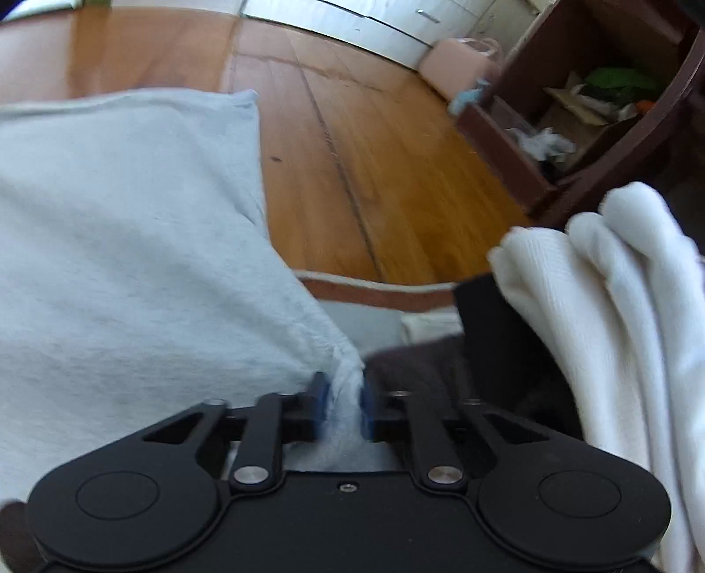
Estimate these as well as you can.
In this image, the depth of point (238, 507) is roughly 4.8 cm.
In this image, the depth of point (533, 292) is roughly 14.0 cm.
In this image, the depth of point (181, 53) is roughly 42.3 cm.
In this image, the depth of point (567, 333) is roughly 11.8 cm.
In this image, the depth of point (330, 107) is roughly 48.8 cm.
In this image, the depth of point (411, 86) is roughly 84.4 cm.
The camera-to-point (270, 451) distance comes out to 6.4 cm.
